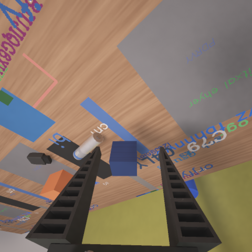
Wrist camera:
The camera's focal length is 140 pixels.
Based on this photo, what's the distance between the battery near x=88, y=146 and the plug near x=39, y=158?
I get 122 mm.
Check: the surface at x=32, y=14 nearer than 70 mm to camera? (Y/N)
N
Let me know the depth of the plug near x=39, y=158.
I'd estimate 284 mm.
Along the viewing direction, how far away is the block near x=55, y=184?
It's 305 mm away.
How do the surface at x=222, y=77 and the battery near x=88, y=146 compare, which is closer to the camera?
The surface at x=222, y=77 is closest.
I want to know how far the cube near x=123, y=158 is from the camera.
Looks like 225 mm.
